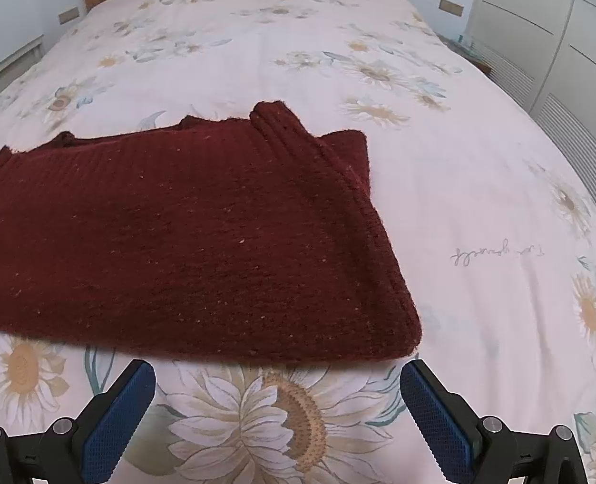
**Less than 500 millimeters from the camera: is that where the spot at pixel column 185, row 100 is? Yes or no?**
Yes

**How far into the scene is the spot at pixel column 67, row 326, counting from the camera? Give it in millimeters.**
Approximately 143 millimeters.

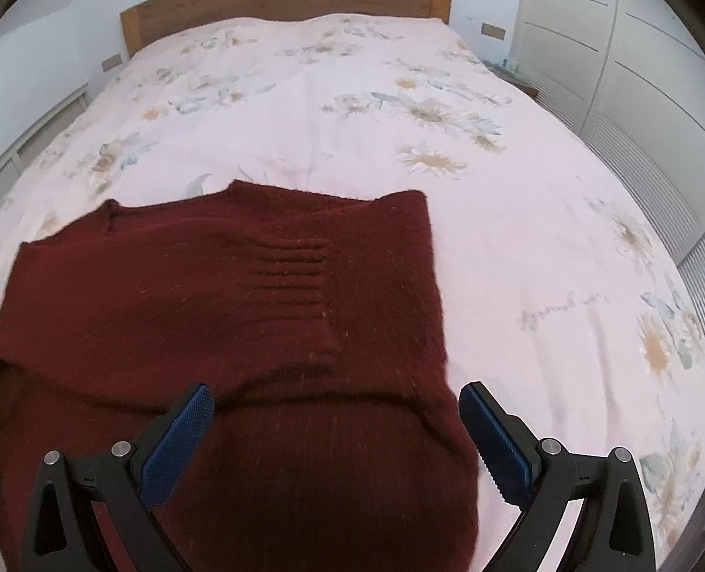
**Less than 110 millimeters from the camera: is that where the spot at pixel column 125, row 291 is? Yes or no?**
No

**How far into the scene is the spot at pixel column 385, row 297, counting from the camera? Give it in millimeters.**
Approximately 189 millimeters.

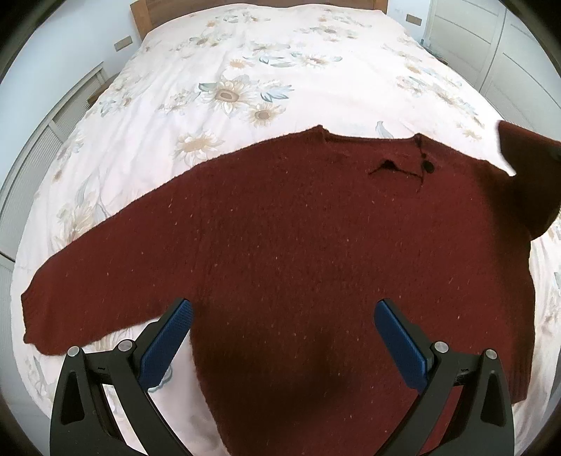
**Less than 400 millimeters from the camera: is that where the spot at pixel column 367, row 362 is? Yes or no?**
Yes

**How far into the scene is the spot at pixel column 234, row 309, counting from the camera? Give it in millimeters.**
Approximately 176 millimeters.

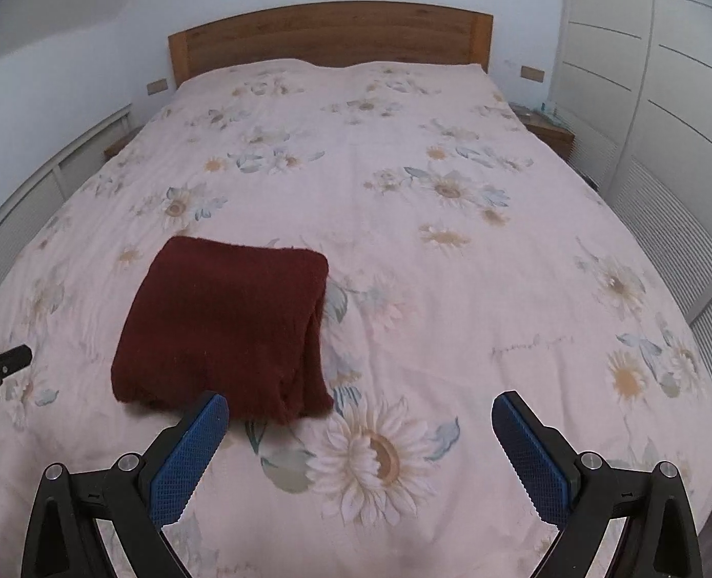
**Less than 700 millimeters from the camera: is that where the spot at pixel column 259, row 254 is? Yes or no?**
Yes

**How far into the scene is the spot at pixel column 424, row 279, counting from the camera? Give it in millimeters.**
Approximately 430 millimeters.

